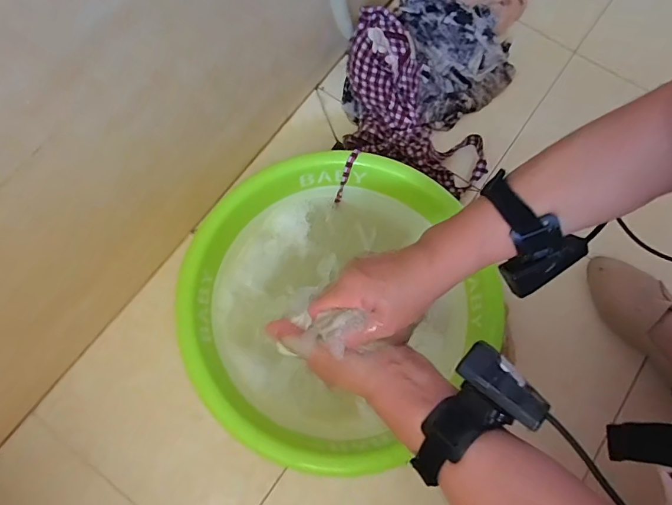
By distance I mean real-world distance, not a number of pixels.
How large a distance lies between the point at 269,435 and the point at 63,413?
0.299 metres

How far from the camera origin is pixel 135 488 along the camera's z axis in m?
0.530

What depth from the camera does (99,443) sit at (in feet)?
1.780

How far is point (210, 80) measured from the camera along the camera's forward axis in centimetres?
46.6

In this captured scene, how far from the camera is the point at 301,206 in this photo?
0.570 metres

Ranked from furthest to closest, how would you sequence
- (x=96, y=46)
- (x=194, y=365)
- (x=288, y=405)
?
(x=288, y=405), (x=194, y=365), (x=96, y=46)

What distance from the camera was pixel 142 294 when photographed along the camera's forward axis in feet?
1.945

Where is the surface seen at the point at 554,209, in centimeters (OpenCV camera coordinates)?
(16.8, -3.3, 33.5)

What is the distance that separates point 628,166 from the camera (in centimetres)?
30.5

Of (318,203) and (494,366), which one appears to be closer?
(494,366)

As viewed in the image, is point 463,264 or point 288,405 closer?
point 463,264

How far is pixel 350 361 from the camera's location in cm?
38.3

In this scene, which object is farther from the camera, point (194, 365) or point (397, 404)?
point (194, 365)

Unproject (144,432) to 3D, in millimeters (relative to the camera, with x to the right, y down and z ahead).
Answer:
(-241, 225, 549)

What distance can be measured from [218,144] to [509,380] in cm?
43.7

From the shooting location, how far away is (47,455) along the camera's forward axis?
1.774 feet

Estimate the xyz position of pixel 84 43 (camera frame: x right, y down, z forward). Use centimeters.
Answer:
(-18.3, -15.2, 31.8)

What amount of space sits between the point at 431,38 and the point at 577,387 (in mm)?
525

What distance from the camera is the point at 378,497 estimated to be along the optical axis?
0.531m

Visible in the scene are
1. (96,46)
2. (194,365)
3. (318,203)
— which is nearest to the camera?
(96,46)

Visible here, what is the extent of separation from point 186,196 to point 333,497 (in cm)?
42.6

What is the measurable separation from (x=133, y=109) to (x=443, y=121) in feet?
1.431

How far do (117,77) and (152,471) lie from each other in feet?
1.481
